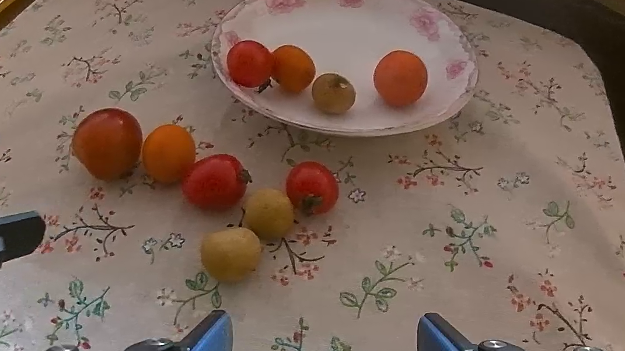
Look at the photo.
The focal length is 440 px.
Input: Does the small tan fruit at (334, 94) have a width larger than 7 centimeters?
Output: nope
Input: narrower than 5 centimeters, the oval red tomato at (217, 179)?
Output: yep
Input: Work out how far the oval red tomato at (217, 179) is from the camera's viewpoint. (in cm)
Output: 22.3 centimeters
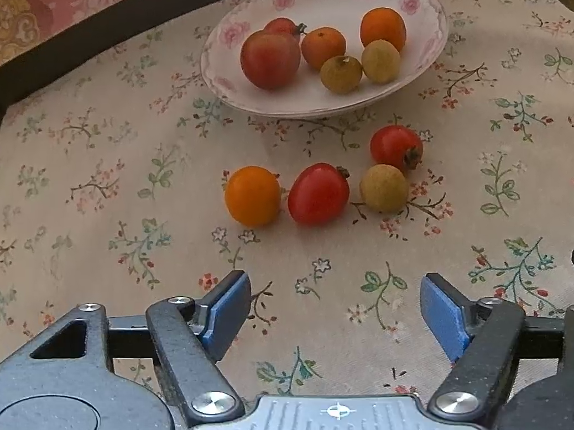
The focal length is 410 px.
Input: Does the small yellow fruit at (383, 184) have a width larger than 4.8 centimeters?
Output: nope
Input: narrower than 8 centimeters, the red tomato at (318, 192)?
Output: yep
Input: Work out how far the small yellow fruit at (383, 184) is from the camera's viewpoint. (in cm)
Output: 21.6 centimeters
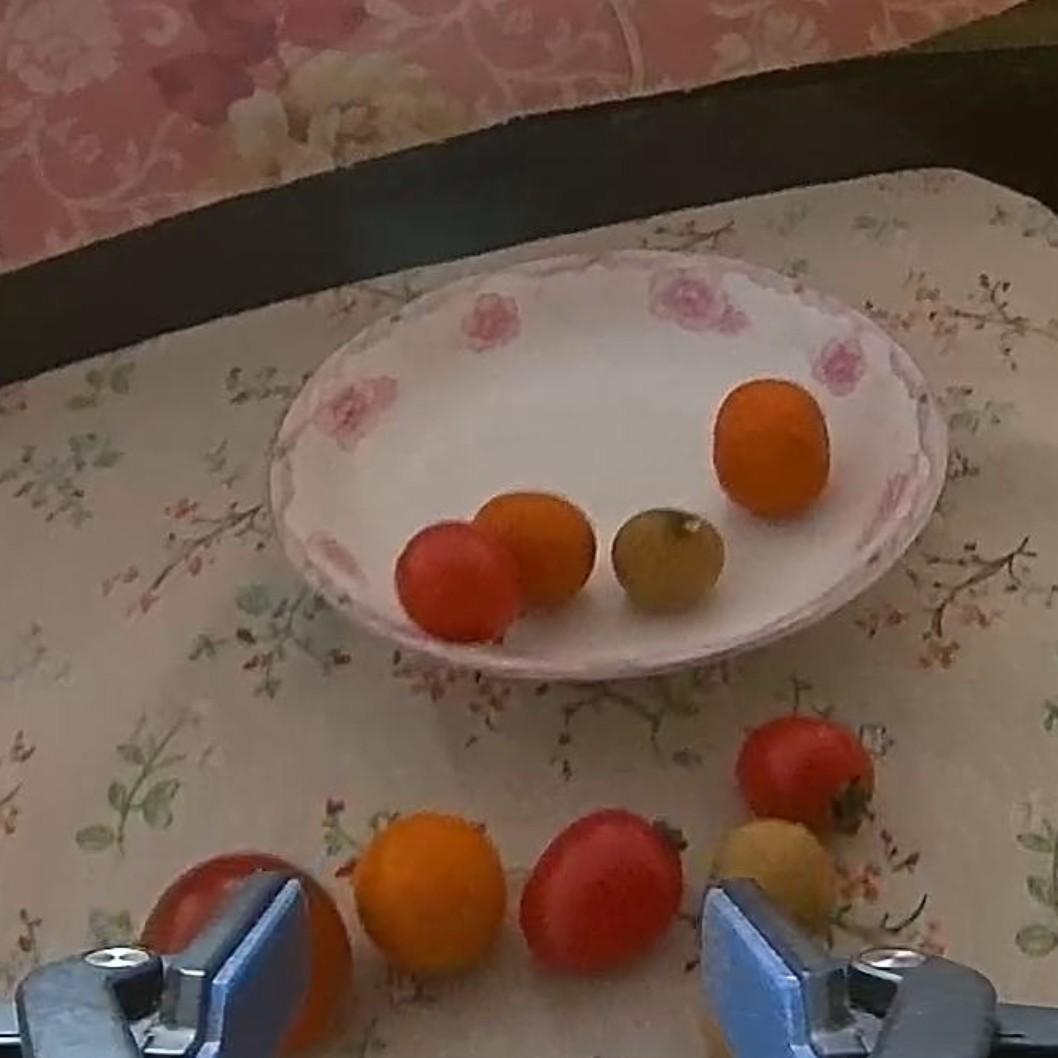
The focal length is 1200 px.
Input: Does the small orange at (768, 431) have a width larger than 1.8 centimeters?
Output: yep
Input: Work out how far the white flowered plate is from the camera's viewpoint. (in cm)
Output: 37.4 centimeters
